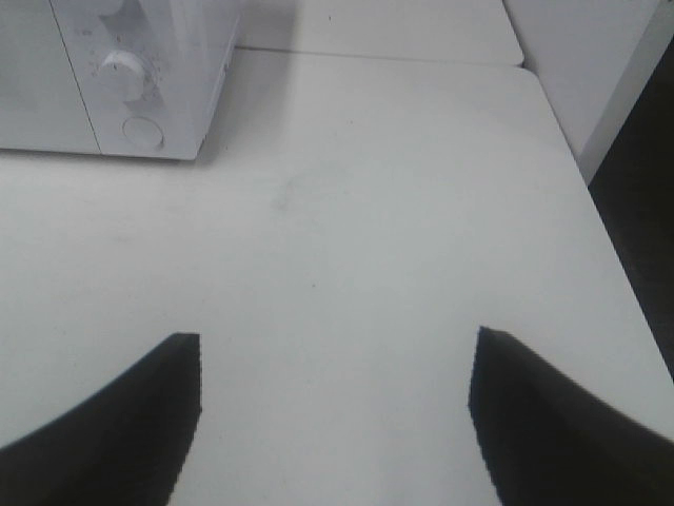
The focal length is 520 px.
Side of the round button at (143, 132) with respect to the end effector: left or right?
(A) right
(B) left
(B)
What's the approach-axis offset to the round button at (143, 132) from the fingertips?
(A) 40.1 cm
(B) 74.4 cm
(A)
